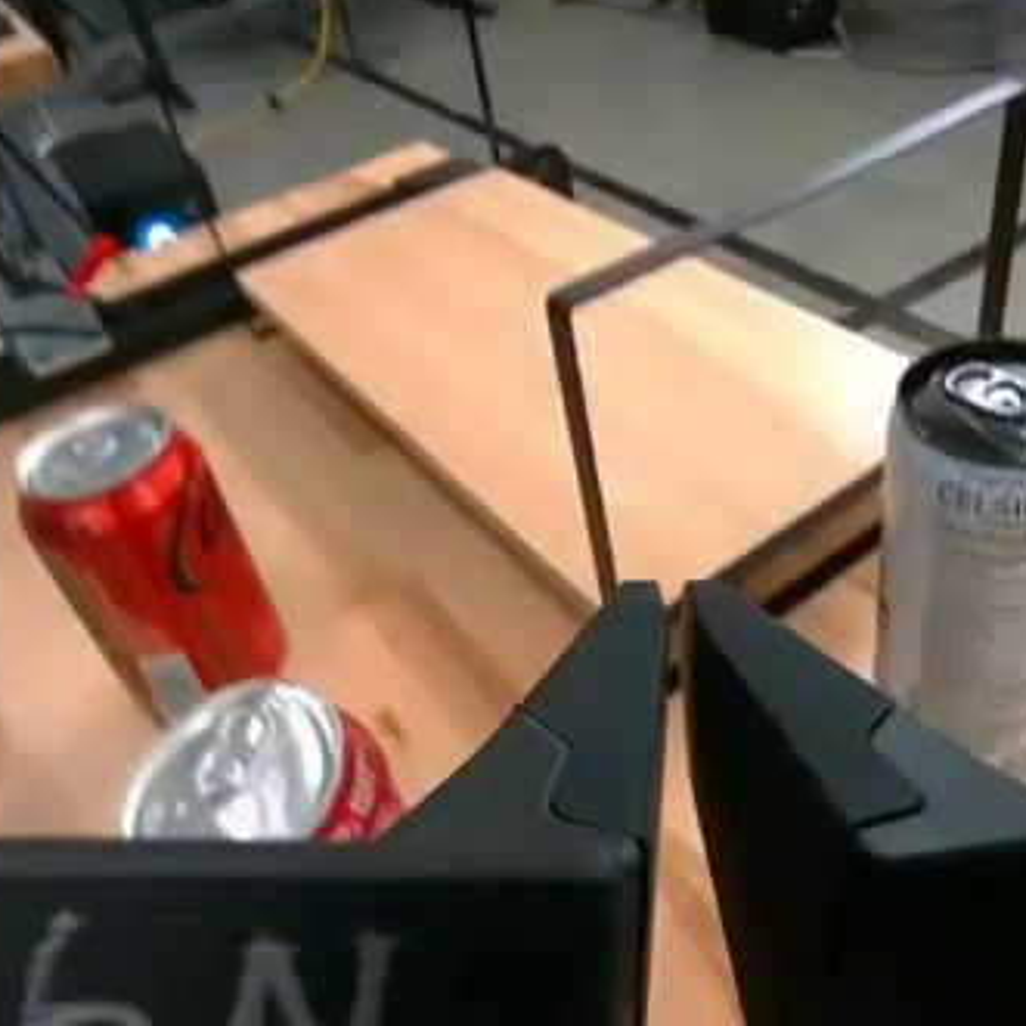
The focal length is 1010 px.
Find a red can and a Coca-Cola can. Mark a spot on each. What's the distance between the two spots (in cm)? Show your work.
Red can: pixel (125, 516), depth ≈ 34.0 cm
Coca-Cola can: pixel (265, 767), depth ≈ 23.3 cm
Difference in the image plane ≈ 9.7 cm
Depth difference = 34.0 - 23.3 = 10.7 cm
Distance = √(difference in the image plane² + depth difference²) = √(9.7² + 10.7²) = 14.4 cm
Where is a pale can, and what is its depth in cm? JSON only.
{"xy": [1002, 485], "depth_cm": 23.4}
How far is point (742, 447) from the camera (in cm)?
42.6
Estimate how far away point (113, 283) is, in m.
0.737
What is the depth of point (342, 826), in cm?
22.8
